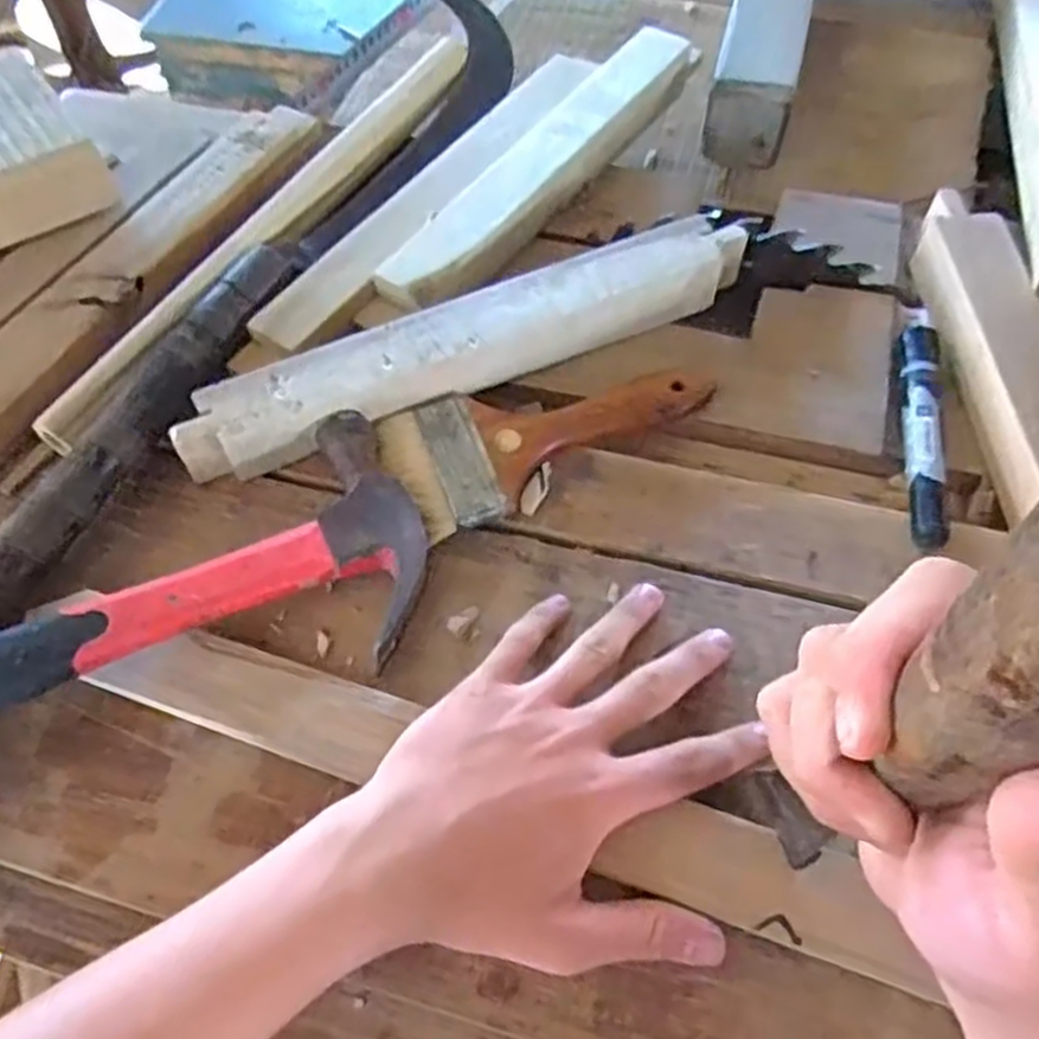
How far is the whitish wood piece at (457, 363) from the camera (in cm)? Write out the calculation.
Opposite edges: (174, 447), (747, 240)
Physical span ~ 31.8 cm
Span in pixels = sqrt((747 - 174)**2 + (447 - 240)**2) = 609 px
Focal length ~ 870 px
Distance = focal length * physical span / span in pixels = 870 * 31.8 / 609 = 45.4 cm
